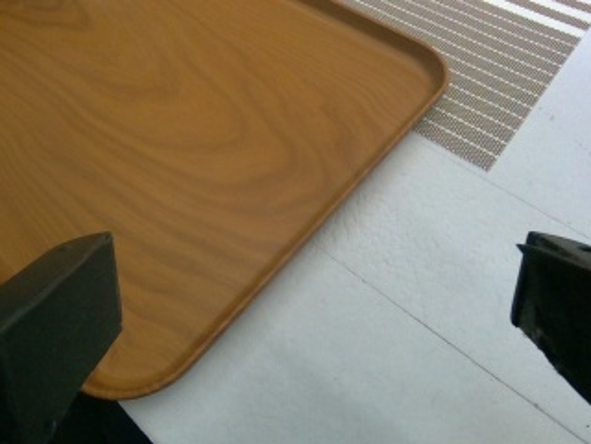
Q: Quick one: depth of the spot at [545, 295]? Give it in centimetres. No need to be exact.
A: 9 cm
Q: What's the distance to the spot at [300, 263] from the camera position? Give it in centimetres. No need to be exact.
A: 19 cm
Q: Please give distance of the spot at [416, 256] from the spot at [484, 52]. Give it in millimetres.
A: 167 mm
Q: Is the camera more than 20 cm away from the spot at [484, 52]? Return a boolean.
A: true
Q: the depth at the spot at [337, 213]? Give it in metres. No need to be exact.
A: 0.21 m
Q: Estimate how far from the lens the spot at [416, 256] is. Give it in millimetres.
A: 197 mm
